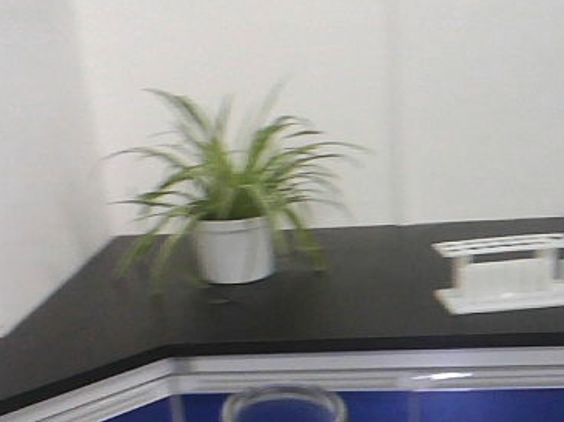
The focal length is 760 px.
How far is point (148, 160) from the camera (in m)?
1.784
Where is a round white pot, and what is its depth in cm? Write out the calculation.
Position in the image: (235, 248)
Edge pixels: (197, 253), (272, 248)
Apparent size = sqrt((272 - 197)**2 + (253 - 248)**2) = 75 px
Actual size ~ 14.3 cm
Distance = focal length * actual size / apparent size = 760 * 14.3 / 75 = 144.9 cm
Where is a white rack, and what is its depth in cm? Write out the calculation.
Position in the image: (535, 282)
Edge pixels: (506, 237), (512, 308)
Apparent size = sqrt((512 - 506)**2 + (308 - 237)**2) = 71 px
Actual size ~ 11.5 cm
Distance = focal length * actual size / apparent size = 760 * 11.5 / 71 = 123.1 cm
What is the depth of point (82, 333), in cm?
123.8
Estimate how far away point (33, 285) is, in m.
1.384
